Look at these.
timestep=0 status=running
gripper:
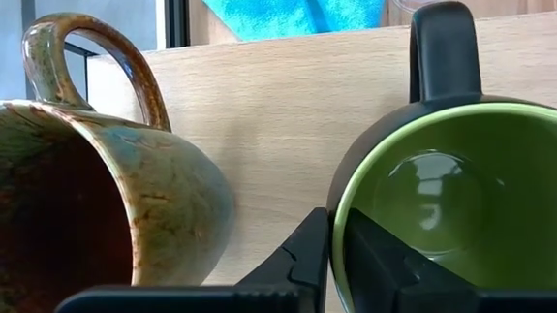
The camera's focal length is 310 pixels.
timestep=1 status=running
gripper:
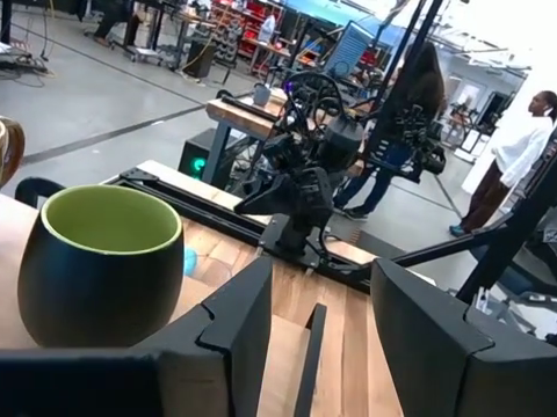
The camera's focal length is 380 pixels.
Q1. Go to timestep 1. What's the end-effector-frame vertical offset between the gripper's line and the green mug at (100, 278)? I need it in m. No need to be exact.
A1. Jog 0.06 meters down.

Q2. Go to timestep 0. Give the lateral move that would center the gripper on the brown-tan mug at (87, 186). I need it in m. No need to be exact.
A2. Something like 0.13 meters left.

